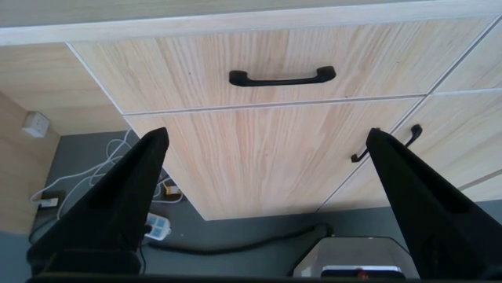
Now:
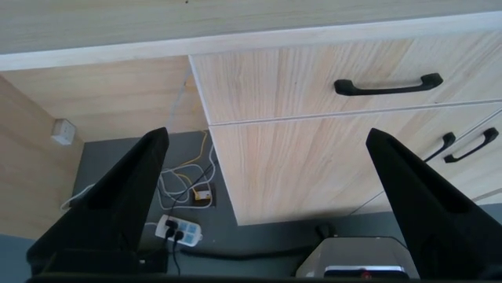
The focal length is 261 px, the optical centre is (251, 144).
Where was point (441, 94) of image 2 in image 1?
[346, 88]
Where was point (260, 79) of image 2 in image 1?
[151, 69]
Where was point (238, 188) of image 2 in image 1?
[184, 180]
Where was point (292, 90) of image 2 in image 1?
[189, 80]
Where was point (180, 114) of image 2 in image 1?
hidden
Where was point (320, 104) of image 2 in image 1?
[225, 95]
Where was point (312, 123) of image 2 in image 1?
[227, 114]
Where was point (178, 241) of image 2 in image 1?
[145, 235]
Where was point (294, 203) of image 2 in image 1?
[251, 198]
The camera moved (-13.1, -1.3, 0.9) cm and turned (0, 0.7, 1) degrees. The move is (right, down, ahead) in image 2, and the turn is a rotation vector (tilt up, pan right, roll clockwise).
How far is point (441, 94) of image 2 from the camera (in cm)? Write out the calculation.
In image 1: (346, 88)
Lens distortion: small
Without the rotation = (346, 88) rotated by (0, -0.7, -1) degrees = (341, 87)
Shift in x = 341 − 441 = -100 px
Pixels from centre = 341 − 251 = 90 px
Depth = (focal length × move right − pixels from centre × move ahead) / shift = (261 × (-13.1) − 90 × 0.9) / (-100) = (-3419.1 − 81) / (-100) = -3500.1 / (-100) = 35.0 cm
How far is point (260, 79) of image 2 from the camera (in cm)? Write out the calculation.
In image 1: (151, 69)
Lens distortion: small
Without the rotation = (151, 69) rotated by (0, -0.7, -1) degrees = (146, 70)
Shift in x = 146 − 260 = -114 px
Pixels from centre = 146 − 251 = -105 px
Depth = (focal length × move right − pixels from centre × move ahead) / shift = (261 × (-13.1) − (-105) × 0.9) / (-114) = (-3419.1 − (-94.5)) / (-114) = -3324.6 / (-114) = 29.2 cm
